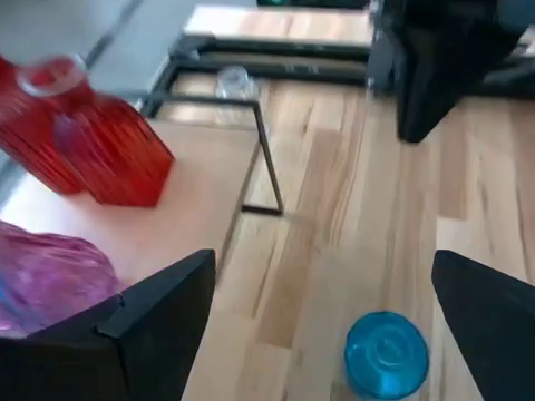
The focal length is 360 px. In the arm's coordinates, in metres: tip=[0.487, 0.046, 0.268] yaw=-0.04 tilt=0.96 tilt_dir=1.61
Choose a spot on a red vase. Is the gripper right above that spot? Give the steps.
Red vase: pixel (114, 150)
Going straight down, the gripper lands at: (342, 390)
Error right in the image: about -0.141 m
Error up in the image: about 0.119 m
Image right, in the arm's axes = (cos(yaw), sin(yaw)) = (cos(-0.04), sin(-0.04)) = (0.999, -0.040)
Image up, in the arm's axes = (-sin(yaw), cos(yaw)) = (0.040, 0.999)
Move = error right * image right + error up * image up = -0.141 * (0.999, -0.040) + 0.119 * (0.040, 0.999) = (-0.136, 0.125) m
Target = tip + move = (0.487, 0.046) + (-0.136, 0.125) = (0.351, 0.171) m
Length of the move = sqrt((-0.136)^2 + 0.125^2) = 0.185 m
Lined up (within 0.02 m)? 0.185 >= 0.02, so no
